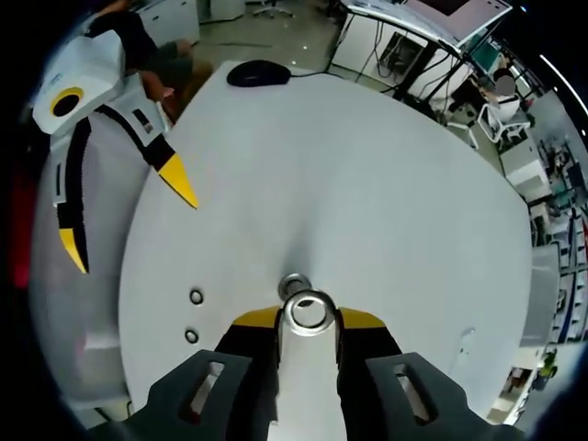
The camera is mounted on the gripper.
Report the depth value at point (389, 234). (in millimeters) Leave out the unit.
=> 241
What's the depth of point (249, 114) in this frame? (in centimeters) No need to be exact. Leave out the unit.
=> 25
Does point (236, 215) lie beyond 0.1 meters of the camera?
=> yes
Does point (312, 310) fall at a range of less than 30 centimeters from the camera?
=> yes
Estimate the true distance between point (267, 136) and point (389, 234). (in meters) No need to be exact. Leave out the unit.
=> 0.21
